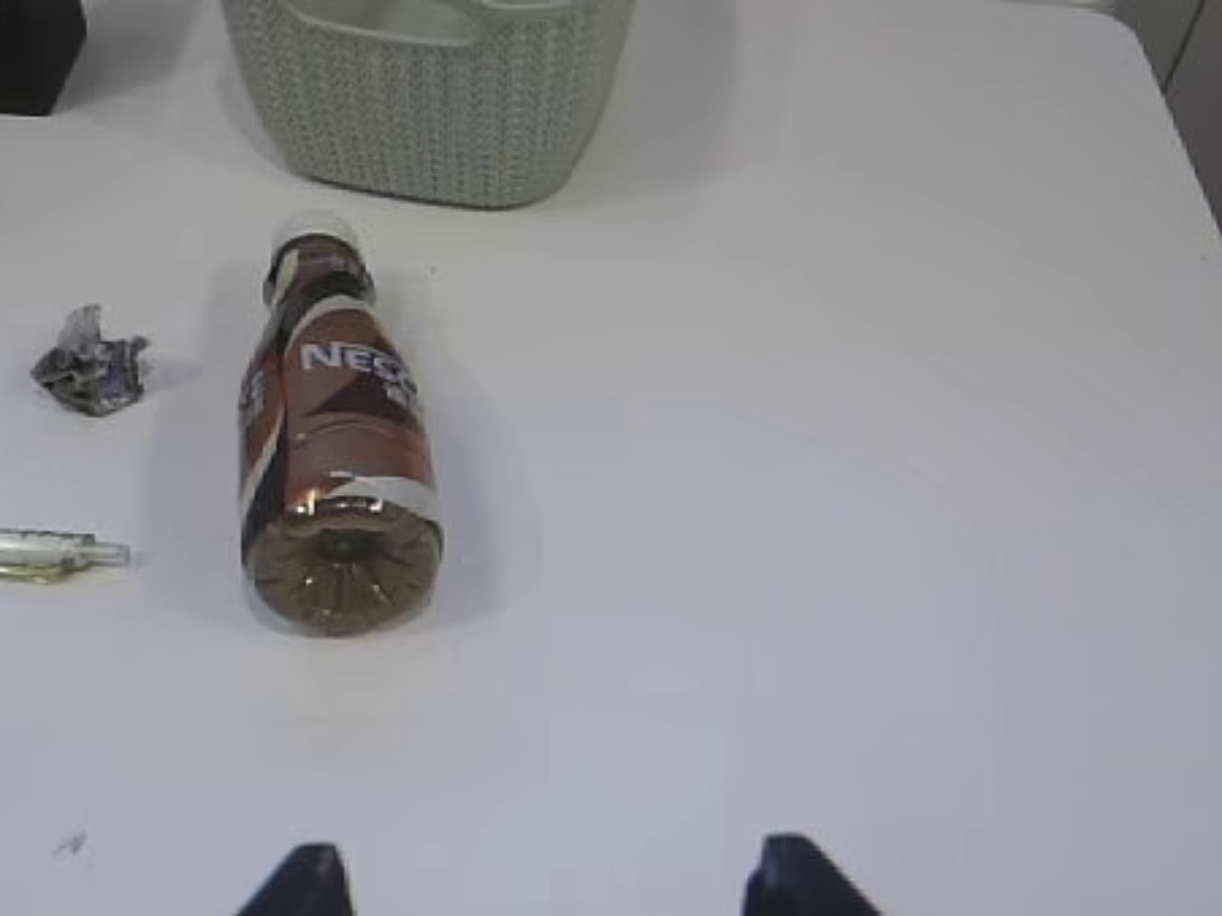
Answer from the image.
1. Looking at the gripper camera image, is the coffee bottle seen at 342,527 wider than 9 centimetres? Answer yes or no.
No.
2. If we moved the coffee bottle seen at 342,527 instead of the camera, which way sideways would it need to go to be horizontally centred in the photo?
Right.
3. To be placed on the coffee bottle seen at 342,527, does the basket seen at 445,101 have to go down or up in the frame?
Down.
